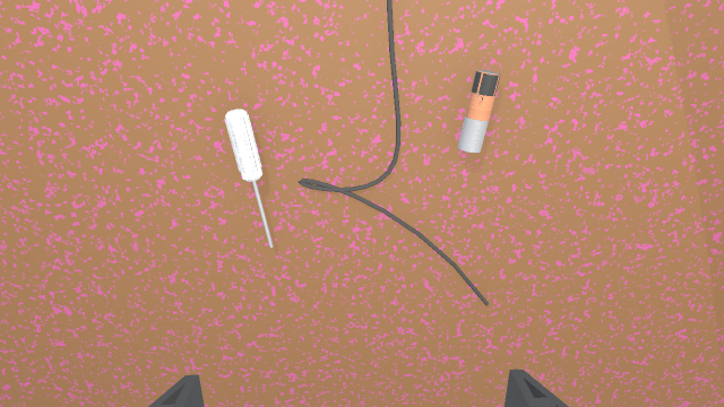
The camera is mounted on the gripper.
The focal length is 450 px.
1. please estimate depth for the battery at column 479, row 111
387 millimeters.
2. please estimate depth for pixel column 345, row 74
390 millimeters.
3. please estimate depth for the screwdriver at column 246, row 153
396 millimeters.
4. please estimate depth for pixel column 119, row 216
438 millimeters.
